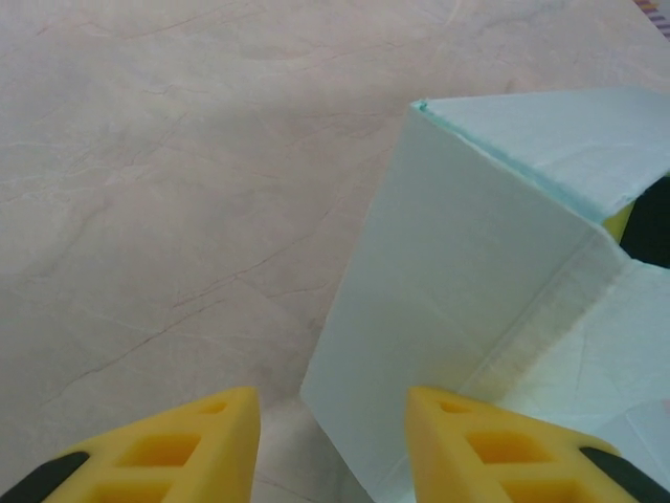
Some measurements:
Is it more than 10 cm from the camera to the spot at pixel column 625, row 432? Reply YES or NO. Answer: YES
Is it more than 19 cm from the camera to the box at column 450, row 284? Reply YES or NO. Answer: NO
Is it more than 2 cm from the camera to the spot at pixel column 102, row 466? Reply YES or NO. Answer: YES
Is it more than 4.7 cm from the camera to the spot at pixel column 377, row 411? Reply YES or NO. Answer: YES
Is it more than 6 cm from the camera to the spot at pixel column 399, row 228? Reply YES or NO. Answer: YES
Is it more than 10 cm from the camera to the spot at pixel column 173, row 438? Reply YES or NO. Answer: NO
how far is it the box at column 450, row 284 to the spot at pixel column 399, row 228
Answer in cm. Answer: 1.6
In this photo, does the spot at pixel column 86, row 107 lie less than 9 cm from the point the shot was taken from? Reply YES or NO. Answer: NO
